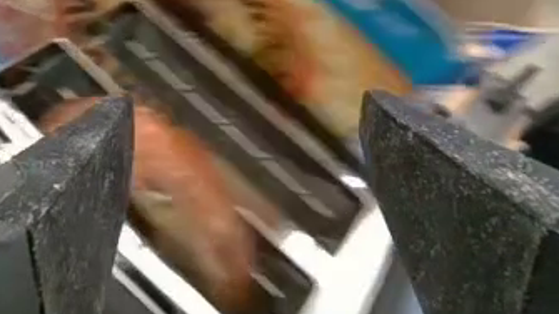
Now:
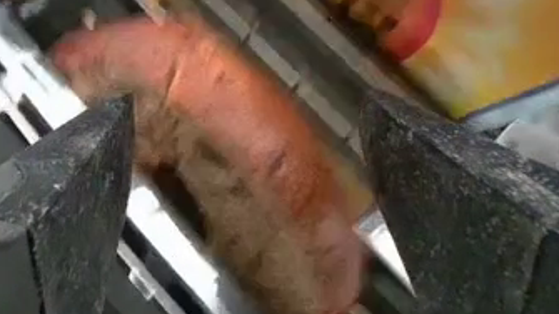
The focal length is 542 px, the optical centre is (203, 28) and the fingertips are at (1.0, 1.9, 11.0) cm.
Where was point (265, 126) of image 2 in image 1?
[185, 161]
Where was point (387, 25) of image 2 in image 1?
[282, 75]
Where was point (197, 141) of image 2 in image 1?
[139, 173]
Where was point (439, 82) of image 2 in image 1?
[323, 113]
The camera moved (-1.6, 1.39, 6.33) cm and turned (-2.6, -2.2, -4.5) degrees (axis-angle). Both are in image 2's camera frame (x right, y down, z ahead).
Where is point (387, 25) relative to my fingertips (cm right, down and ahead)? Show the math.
In image 1: (282, 75)
Lens distortion: small
Corrected for the turn = (282, 75) rotated by (2.6, 2.2, 4.5) degrees = (300, 57)
Disparity in x = 300 − 387 = -87 px
Pixels from centre = 300 − 203 = 97 px
Depth = (focal length × move right − pixels from centre × move ahead) / disparity = (542 × (-1.6) − 97 × 6.33) / (-87) = (-867.2 − 614.01) / (-87) = -1481.21 / (-87) = 17.0 cm
Right of the camera = (x − centre x) × depth / focal length = (387 − 203) × 17.0 / 542 = 5.8 cm
Down from the camera = (y − centre y) × depth / focal length = (25 − 28) × 17.0 / 542 = -0.1 cm
Offset = (right, down, depth) − fingertips = (5.8, -0.1, 17.0) − (1.0, 1.9, 11.0) = (4.8, -2.0, 6.0) cm
Between the fingers? no
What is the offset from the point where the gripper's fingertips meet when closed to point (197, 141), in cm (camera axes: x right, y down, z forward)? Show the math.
In image 1: (139, 173)
Lens distortion: small
Corrected for the turn = (139, 173) rotated by (2.6, 2.2, 4.5) degrees = (151, 142)
Disparity in x = 151 − 197 = -46 px
Pixels from centre = 151 − 203 = -52 px
Depth = (focal length × move right − pixels from centre × move ahead) / disparity = (542 × (-1.6) − (-52) × 6.33) / (-46) = (-867.2 − (-329.16)) / (-46) = -538.04 / (-46) = 11.7 cm
Right of the camera = (x − centre x) × depth / focal length = (197 − 203) × 11.7 / 542 = -0.1 cm
Down from the camera = (y − centre y) × depth / focal length = (141 − 28) × 11.7 / 542 = 2.4 cm
Offset = (right, down, depth) − fingertips = (-0.1, 2.4, 11.7) − (1.0, 1.9, 11.0) = (-1.1, 0.5, 0.7) cm
Between the fingers? maybe
